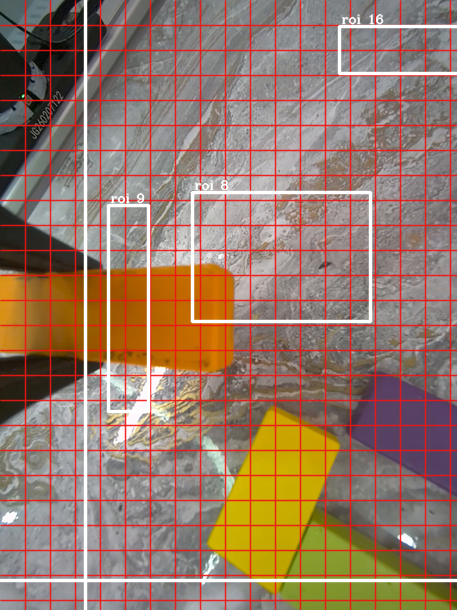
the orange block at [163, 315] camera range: 3in.
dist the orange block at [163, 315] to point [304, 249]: 4in.
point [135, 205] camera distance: 7in.
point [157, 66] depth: 8in.
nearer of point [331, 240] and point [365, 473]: Point [365, 473].
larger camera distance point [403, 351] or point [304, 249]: Point [304, 249].
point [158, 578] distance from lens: 5in.
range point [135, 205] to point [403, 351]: 7in.
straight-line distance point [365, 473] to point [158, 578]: 4in.
